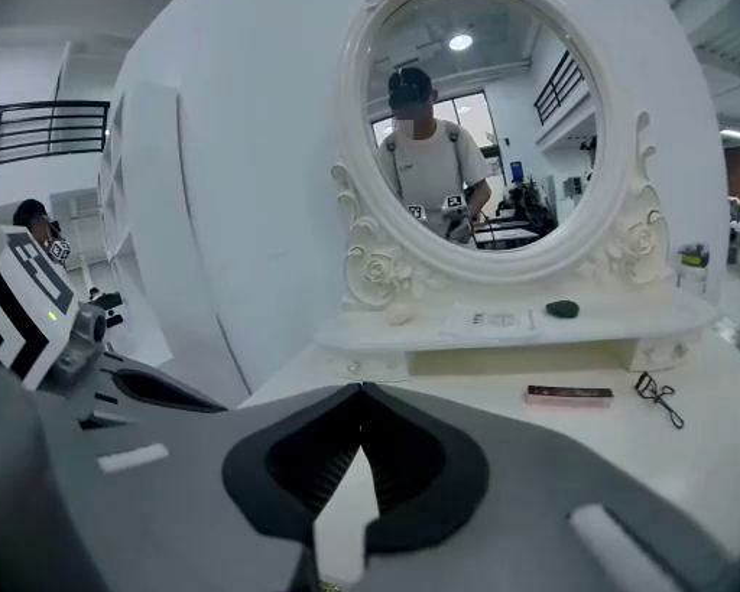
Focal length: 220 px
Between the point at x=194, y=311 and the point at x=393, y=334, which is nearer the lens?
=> The point at x=393, y=334
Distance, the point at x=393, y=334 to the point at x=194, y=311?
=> ~85.4 cm
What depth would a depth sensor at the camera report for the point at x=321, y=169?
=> ~45.8 cm
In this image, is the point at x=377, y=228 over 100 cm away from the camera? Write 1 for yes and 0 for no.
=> 0
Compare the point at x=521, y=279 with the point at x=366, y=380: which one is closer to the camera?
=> The point at x=521, y=279
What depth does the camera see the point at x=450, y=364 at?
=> ~40.0 cm
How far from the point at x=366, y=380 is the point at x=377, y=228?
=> ~29.2 cm
